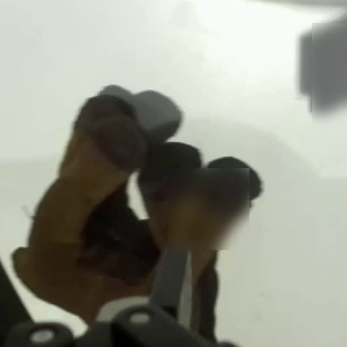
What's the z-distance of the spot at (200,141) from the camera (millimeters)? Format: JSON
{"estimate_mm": 302}
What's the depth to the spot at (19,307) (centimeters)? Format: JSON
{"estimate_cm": 154}
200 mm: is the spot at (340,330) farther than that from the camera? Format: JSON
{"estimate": true}
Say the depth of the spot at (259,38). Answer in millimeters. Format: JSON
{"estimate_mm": 268}
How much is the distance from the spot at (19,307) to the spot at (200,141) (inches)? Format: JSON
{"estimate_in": 54}
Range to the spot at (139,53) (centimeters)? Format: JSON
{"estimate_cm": 29}
